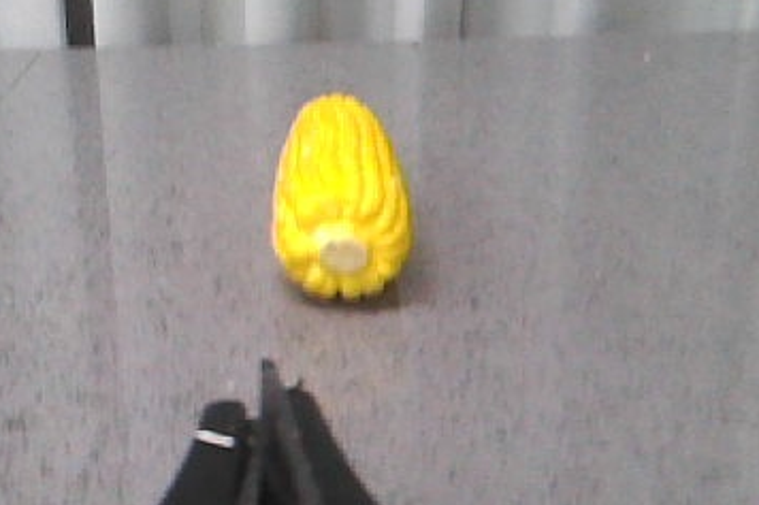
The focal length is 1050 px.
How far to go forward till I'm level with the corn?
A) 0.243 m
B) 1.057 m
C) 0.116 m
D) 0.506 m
A)
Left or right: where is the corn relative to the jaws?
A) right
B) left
A)
